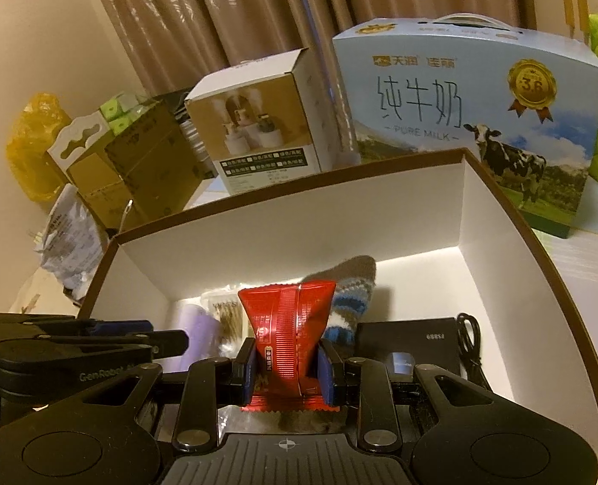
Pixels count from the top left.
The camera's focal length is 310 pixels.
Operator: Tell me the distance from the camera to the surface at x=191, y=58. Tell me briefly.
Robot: About 50.9 inches.
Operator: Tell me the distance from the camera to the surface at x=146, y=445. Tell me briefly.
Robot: About 1.9 inches.
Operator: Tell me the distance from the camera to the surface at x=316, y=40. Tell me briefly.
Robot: About 40.3 inches.
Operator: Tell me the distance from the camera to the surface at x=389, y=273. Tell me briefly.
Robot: About 11.9 inches.
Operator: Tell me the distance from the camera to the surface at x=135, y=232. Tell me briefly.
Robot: About 11.1 inches.
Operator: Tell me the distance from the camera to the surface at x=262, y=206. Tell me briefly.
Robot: About 10.4 inches.
